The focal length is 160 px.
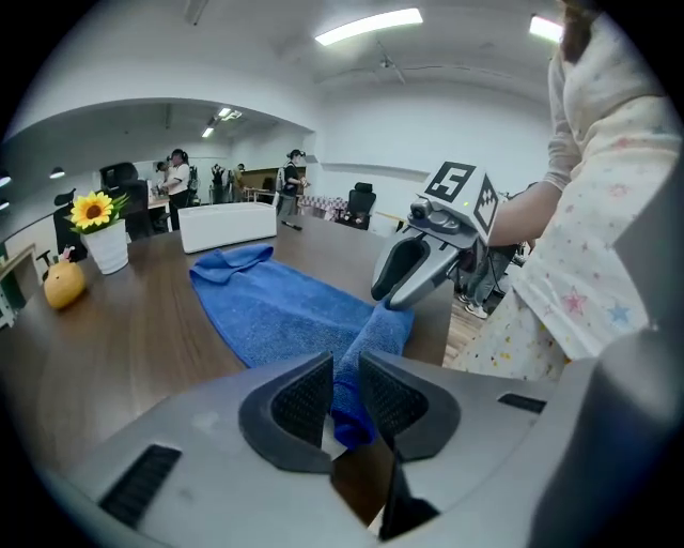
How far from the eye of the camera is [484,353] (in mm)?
152

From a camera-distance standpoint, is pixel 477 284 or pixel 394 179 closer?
pixel 477 284

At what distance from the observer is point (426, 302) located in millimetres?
260

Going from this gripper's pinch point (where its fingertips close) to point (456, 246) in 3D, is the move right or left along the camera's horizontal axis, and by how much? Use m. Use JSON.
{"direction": "right", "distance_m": 0.113}

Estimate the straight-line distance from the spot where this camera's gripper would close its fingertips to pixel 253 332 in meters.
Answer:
0.115

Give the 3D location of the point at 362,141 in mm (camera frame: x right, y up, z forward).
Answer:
(301, 2305, 2343)

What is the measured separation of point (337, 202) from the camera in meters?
2.779

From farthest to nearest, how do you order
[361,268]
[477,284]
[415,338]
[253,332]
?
[477,284] → [361,268] → [415,338] → [253,332]

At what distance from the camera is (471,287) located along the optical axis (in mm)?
1630

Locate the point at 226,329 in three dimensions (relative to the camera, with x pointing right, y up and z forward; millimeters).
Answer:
(-131, -60, 148)

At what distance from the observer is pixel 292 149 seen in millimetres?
3054

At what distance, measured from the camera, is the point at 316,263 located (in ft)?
1.090

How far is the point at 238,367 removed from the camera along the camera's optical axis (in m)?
0.118

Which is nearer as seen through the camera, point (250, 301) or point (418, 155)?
point (250, 301)

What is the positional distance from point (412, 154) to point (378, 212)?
108.8 centimetres

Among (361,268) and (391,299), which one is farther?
(361,268)

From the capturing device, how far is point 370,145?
2.304 meters

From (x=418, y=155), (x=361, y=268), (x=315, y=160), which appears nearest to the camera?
(x=361, y=268)

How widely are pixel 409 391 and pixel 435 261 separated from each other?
143mm

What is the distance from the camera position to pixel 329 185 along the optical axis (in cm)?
306.9

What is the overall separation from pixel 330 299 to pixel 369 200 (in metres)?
2.806

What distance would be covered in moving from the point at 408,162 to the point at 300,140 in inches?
94.21

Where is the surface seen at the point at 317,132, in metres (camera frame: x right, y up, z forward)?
(-0.552, 2.847, 2.599)

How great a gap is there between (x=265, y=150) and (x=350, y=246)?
4943 millimetres

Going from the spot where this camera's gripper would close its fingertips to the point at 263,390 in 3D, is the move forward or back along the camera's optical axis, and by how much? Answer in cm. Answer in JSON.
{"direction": "back", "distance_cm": 5.4}

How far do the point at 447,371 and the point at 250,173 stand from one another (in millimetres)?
5612

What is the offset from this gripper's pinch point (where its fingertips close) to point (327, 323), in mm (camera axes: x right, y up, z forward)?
(-29, -4, 72)
